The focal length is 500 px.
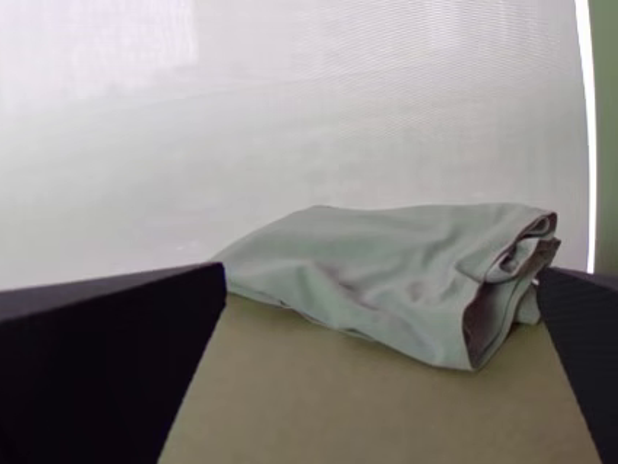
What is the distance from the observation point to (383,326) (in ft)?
1.201

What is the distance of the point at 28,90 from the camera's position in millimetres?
515

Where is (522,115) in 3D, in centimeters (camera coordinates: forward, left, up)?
(61.5, -28.6, 15.3)

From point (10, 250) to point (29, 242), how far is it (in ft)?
0.108

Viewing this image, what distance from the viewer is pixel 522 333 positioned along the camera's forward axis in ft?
1.110

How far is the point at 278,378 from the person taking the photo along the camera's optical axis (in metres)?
0.345

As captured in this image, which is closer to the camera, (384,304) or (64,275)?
(384,304)

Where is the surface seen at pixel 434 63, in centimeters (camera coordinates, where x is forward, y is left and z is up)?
(57.6, -15.2, 20.7)

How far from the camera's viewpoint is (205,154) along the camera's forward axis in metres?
0.565

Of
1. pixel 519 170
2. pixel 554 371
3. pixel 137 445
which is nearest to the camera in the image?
pixel 137 445

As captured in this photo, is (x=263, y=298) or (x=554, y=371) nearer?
(x=554, y=371)

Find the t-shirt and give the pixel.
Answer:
(386, 272)

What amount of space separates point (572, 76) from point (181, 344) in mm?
696

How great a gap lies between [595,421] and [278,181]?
0.524 m

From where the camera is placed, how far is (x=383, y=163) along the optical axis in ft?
1.973

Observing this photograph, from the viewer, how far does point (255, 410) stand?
0.314 meters

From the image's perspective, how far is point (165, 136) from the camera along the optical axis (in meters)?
0.552

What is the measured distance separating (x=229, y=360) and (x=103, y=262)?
0.916 feet
